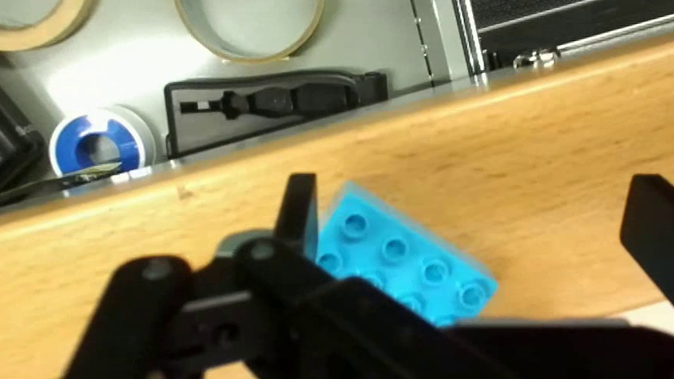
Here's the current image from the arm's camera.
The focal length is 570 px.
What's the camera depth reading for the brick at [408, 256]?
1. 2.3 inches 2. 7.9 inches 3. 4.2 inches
2
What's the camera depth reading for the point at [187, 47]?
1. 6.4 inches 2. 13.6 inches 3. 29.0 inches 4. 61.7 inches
2
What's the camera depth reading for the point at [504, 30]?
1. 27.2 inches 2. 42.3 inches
2
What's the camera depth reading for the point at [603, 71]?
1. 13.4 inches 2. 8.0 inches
2
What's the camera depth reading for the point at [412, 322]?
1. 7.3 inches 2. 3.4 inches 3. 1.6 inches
2
